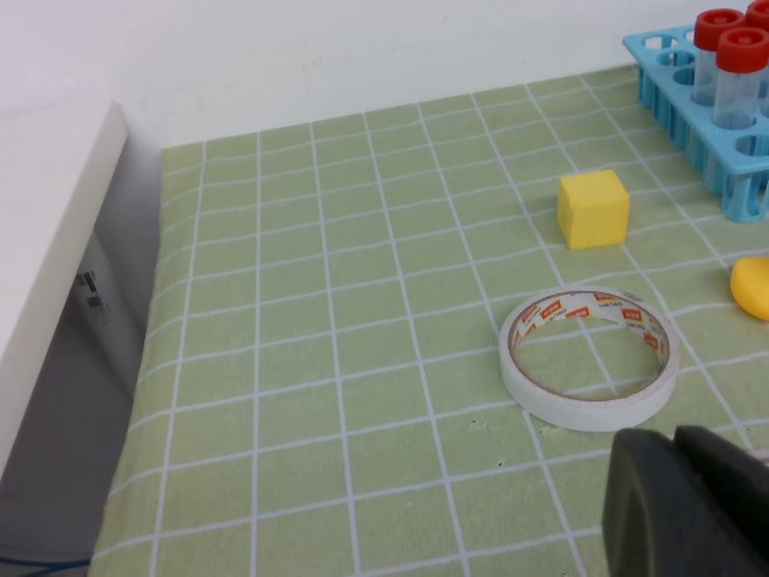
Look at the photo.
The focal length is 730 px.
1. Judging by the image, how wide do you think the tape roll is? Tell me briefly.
I'd estimate 9.3 cm.
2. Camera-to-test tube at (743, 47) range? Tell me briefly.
Maybe 44.3 cm.
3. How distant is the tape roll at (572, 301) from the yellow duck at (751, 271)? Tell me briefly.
approx 10.2 cm
